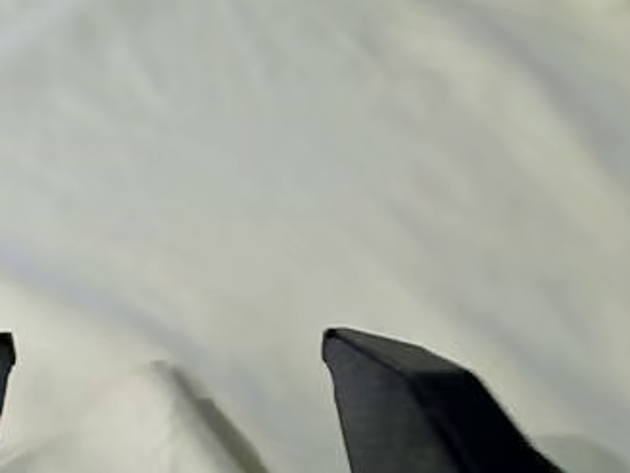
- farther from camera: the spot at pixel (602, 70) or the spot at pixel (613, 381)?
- The spot at pixel (602, 70).
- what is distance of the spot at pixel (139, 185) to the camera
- 217 mm, roughly.
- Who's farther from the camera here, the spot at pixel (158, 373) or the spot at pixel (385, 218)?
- The spot at pixel (385, 218), it's more distant.
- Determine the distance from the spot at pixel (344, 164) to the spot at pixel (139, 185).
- My estimate is 77 mm.
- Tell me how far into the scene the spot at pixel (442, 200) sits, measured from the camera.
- It's roughly 217 mm from the lens.
